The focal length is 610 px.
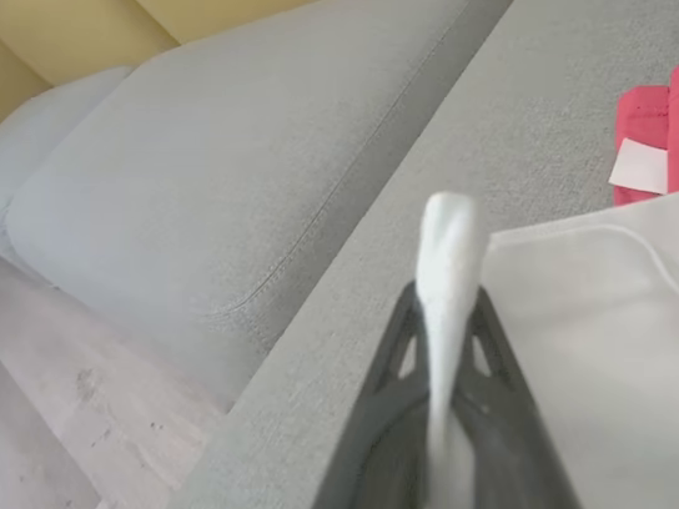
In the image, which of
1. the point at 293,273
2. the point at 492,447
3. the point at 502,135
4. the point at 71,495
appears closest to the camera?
the point at 492,447

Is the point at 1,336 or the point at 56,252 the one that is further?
the point at 1,336

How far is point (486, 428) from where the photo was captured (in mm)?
72

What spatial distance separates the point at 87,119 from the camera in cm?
134.7

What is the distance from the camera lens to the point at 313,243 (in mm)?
563

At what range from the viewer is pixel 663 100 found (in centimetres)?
27.2

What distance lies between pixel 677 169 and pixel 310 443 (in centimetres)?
22.3

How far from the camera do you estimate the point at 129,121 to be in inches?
43.13

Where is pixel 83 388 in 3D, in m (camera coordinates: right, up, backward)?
(-0.558, -0.297, -1.444)

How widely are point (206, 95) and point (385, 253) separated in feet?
1.962

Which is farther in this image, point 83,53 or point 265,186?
point 83,53

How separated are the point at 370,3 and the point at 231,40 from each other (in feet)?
1.220

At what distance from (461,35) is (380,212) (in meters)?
0.306

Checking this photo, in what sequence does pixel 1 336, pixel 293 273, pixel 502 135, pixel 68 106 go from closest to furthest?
pixel 502 135 < pixel 293 273 < pixel 68 106 < pixel 1 336

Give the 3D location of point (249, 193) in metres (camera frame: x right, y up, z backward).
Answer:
(-0.087, 0.060, -0.629)

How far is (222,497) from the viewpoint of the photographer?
0.352 meters

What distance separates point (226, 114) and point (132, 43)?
1.019 m

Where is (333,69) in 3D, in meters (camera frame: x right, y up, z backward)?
(-0.005, 0.205, -0.683)

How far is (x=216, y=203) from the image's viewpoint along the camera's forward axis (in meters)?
0.655

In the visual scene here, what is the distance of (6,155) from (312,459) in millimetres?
1769

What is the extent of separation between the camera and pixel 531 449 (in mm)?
67

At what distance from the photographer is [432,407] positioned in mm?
78

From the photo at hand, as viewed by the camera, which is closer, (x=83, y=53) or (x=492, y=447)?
(x=492, y=447)
